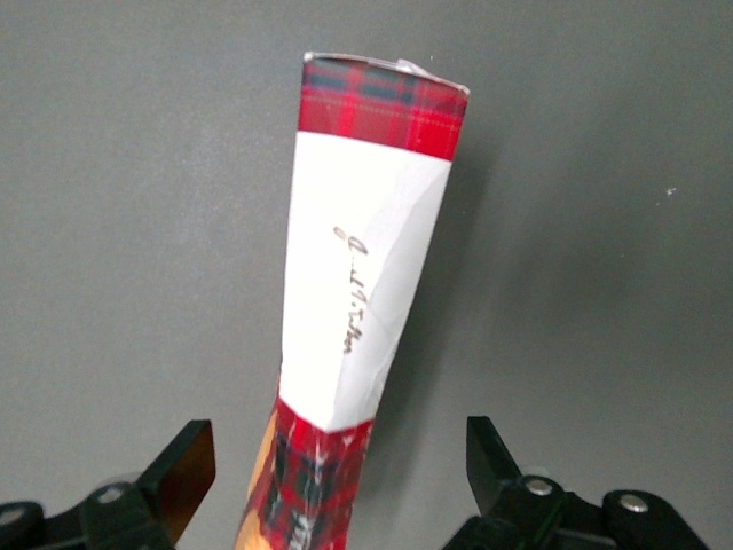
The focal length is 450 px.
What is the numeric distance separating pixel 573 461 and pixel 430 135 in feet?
0.733

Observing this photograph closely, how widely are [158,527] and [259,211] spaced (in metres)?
0.152

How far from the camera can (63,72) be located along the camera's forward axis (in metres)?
0.197

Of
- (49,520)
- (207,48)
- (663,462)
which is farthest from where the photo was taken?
(663,462)

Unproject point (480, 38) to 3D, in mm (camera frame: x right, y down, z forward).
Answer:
(49, -108, 197)

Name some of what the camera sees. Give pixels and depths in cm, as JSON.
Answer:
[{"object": "white panel", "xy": [356, 275], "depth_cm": 10.9}]

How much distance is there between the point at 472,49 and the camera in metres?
0.198

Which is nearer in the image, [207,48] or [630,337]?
[207,48]

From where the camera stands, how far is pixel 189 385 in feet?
0.772

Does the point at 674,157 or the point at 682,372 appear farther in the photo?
the point at 682,372

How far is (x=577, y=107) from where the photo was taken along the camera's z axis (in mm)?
205

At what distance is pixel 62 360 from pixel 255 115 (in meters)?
0.162

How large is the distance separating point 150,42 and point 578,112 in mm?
196

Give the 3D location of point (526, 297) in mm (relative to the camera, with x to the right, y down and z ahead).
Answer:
(80, 8, 226)

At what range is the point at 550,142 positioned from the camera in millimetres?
208

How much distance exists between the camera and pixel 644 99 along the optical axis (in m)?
0.204

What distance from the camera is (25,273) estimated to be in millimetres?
219

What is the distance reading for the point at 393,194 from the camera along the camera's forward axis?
0.105 metres
